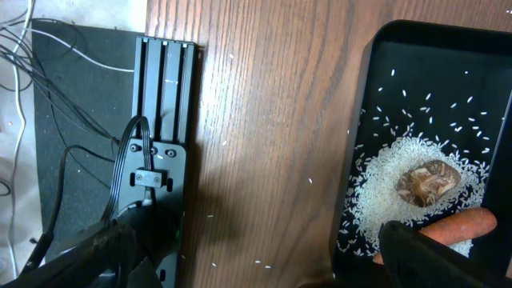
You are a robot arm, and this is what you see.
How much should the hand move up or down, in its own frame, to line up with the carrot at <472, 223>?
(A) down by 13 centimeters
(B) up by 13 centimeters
A
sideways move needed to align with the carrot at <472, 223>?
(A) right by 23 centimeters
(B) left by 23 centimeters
A
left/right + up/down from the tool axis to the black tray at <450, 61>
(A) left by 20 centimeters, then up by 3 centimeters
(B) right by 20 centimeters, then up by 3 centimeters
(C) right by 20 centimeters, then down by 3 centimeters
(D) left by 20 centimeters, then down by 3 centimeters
B
